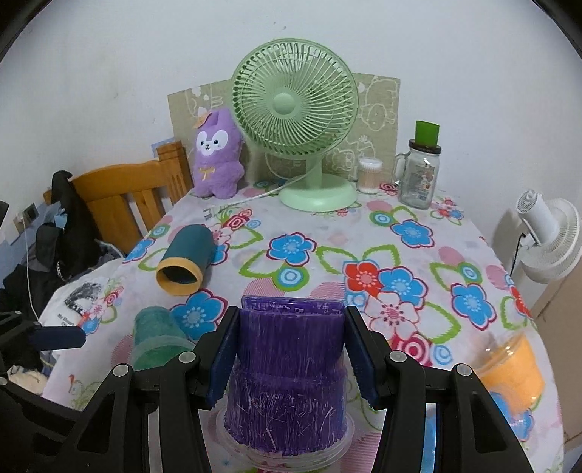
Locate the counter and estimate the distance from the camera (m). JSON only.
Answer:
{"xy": [415, 259], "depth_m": 0.324}

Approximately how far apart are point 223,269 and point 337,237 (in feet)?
0.62

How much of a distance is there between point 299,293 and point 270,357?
0.664ft

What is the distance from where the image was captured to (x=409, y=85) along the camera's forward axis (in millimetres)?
423

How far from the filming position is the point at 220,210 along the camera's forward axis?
1.608 feet

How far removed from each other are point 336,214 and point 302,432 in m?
0.41

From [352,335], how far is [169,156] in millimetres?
639

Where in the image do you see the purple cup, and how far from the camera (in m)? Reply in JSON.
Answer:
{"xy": [290, 376], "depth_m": 0.083}

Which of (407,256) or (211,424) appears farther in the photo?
(407,256)

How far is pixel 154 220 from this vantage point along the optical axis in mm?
698

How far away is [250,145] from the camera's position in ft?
1.87

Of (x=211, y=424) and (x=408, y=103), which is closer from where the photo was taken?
(x=211, y=424)

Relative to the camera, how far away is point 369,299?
0.884 feet

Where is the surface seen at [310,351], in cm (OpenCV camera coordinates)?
(0.8, 4.8, 8.8)

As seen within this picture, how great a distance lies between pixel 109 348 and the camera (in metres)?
0.21

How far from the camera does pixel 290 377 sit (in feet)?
0.27

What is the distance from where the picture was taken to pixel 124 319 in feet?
0.84

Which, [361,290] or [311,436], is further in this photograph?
[361,290]

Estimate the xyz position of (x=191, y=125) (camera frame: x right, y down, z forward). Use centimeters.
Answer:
(-27.0, -31.0, 54.7)
